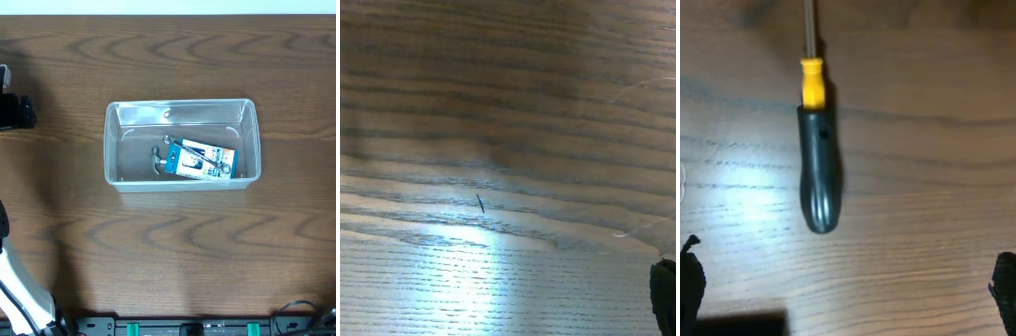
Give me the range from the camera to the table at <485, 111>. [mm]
The depth is 148 millimetres.

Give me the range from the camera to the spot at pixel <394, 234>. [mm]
The depth is 155 millimetres.

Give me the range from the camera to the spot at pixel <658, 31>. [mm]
The depth is 148 millimetres.

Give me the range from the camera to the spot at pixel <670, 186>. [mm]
The depth is 165 millimetres.

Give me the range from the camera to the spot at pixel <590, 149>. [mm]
The depth is 156 millimetres.

